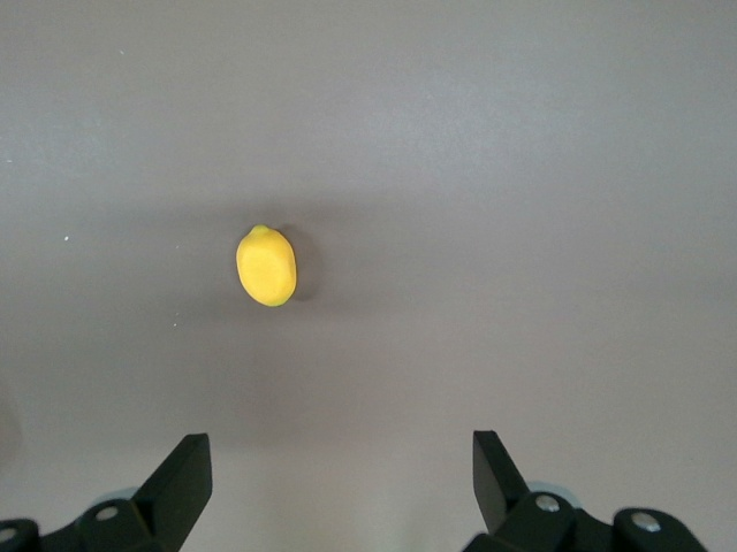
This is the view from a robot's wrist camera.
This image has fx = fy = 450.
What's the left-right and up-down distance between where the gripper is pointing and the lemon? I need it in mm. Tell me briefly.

98 mm to the left and 47 mm up, roughly.

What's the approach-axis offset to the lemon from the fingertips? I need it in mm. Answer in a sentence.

That'd be 313 mm.

